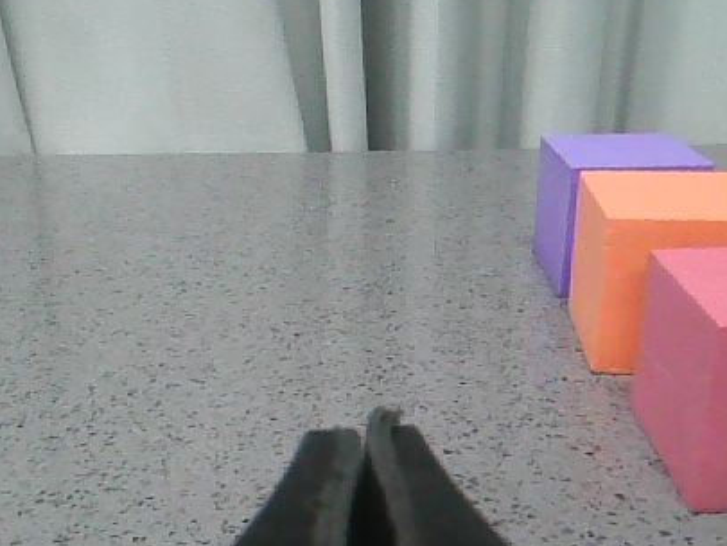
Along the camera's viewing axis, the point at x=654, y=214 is 30.6 cm out.
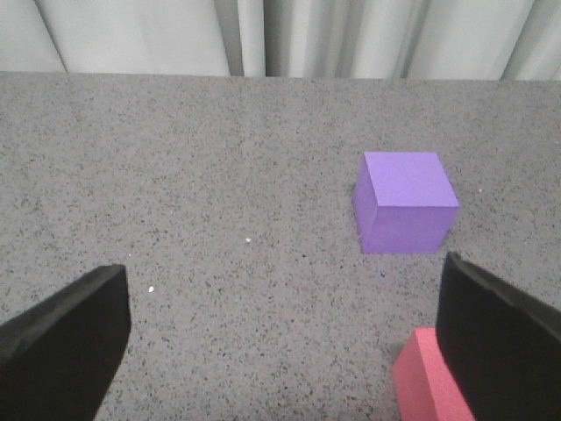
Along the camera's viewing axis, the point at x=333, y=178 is 41.8 cm out.
